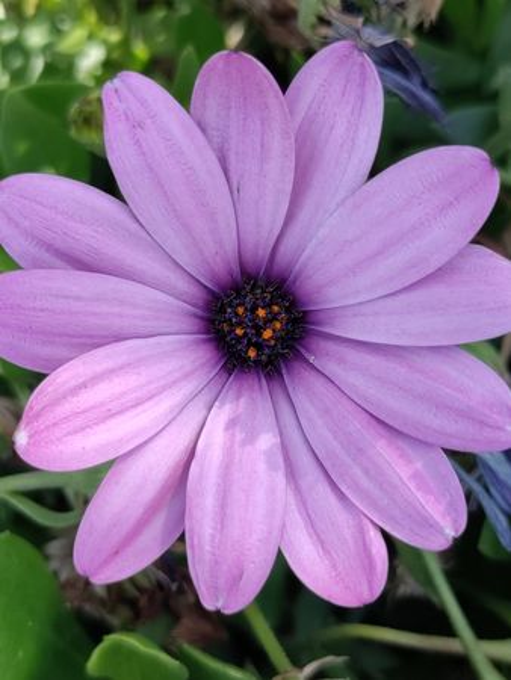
> Work out how far the flower disc florets is from the camera's viewpoint.
192mm.
> How much is the distance from the flower disc florets seen at (257, 325) to the purple petal seen at (235, 496)?
24mm.
> Range to the purple petal seen at (235, 496)?
178mm.
> What's the distance to the surface at (411, 340) from the camera position?
176mm.
> At what distance from the camera does the surface at (164, 508) appear?
176mm.
> Range to the surface at (337, 198)?
175mm.
